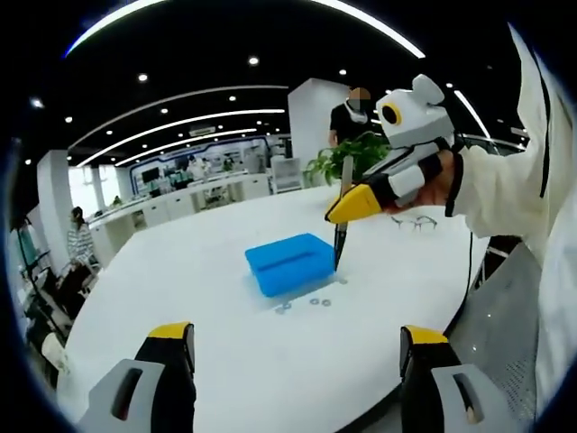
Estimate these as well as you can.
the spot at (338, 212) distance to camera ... 168 millimetres.
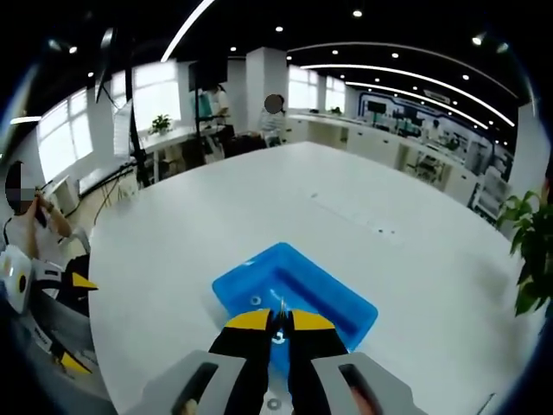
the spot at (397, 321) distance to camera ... 197 millimetres.
